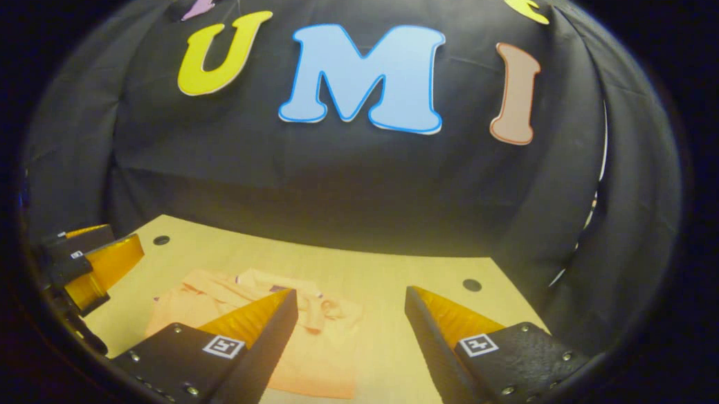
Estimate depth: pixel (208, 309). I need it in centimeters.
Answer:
27.5 centimeters
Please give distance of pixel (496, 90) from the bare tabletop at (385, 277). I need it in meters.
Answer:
0.551 meters
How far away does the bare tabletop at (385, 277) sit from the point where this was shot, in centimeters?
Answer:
47.3 centimeters
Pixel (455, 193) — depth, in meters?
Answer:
0.487 meters
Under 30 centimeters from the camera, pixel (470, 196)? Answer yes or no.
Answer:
No
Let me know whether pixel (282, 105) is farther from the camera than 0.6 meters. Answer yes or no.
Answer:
No
